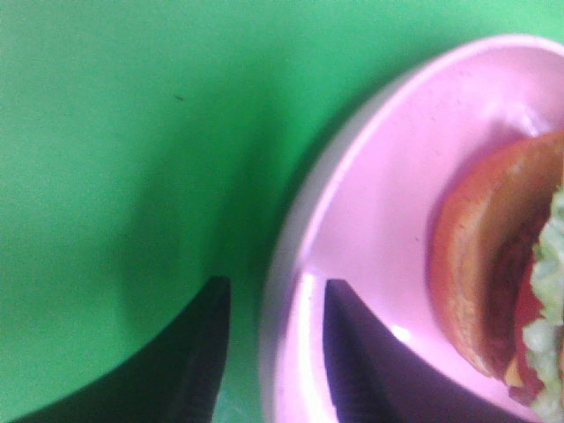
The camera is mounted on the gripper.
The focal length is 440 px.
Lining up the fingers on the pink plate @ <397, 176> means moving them 3.8 centimeters right and 2.7 centimeters up.
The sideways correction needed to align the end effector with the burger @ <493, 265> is 7.1 centimeters right.
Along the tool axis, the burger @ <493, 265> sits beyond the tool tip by 2.7 centimeters.
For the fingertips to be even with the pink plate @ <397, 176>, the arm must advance 3.4 centimeters.
